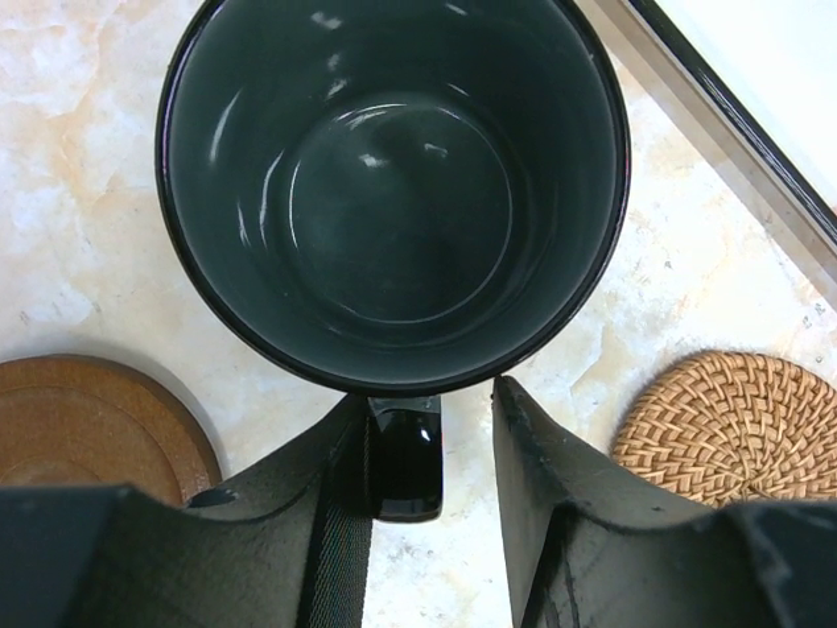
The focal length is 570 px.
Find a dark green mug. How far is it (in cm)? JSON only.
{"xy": [396, 197], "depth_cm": 15.6}
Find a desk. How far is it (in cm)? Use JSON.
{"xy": [687, 264], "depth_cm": 20.9}
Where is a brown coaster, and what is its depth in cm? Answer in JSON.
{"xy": [46, 424], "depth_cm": 18.9}
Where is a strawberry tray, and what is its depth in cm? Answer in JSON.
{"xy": [792, 145], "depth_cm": 20.6}
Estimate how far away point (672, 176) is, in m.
0.208
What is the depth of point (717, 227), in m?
0.209
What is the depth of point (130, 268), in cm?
19.8
